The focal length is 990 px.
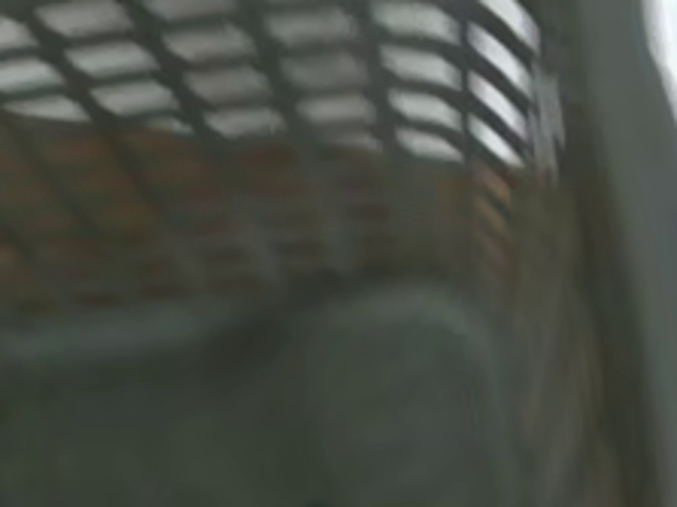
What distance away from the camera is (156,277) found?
0.48 metres

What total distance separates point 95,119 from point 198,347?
154 mm

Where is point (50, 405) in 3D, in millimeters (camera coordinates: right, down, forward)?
(-146, 76, 492)

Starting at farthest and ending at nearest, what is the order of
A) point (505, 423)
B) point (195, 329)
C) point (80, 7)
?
point (195, 329), point (505, 423), point (80, 7)

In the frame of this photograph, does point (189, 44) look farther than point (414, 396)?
No

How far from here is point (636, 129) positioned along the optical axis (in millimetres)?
217

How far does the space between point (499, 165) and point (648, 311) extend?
0.547ft

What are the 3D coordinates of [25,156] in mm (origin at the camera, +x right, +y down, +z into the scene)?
(-128, -40, 391)

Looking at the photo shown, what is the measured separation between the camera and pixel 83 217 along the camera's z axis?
16.94 inches

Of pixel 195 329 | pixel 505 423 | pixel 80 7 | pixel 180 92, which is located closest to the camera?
pixel 80 7

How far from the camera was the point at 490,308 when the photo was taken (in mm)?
453

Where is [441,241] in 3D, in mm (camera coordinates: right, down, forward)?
(45, -6, 449)

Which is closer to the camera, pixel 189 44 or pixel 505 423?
pixel 189 44

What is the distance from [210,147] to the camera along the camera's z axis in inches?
15.38

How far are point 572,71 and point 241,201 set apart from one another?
0.22m

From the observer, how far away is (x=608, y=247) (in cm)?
21.3

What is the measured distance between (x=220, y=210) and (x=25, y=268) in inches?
4.24

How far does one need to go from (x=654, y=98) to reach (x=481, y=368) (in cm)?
25.2

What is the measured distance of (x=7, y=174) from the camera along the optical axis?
0.40 m

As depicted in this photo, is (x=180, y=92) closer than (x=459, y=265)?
Yes

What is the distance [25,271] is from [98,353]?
5.9cm

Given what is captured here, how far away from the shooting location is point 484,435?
44.4 cm

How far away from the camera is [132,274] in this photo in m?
0.47
